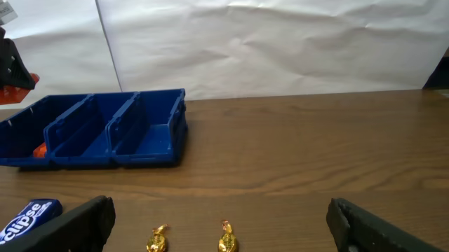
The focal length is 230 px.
If the robot picked up the rigid blue plastic tray near [113, 128], which horizontal direction would it need to carry it to reach the gold-wrapped candy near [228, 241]? Answer: right
For alignment with the gripper, which side of the frame should the blue pack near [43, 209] be shifted toward? Answer: right
Picture-wise, does getting the blue pack to the rigid blue plastic tray near [113, 128] require moving it down or up? Answer: up
To get to the gold-wrapped candy, does the rigid blue plastic tray near [113, 128] need to travel up or down in the frame? Answer: down
